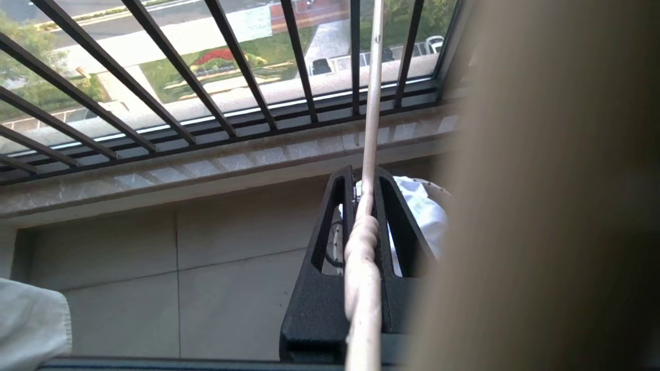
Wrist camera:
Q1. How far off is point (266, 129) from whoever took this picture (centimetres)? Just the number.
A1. 105.2

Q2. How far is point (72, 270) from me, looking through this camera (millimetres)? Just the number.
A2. 1201

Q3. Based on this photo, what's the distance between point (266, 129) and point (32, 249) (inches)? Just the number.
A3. 39.6

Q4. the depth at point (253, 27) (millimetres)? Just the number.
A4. 711

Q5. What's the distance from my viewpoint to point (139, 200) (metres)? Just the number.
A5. 1.194

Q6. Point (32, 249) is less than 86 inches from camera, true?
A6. Yep

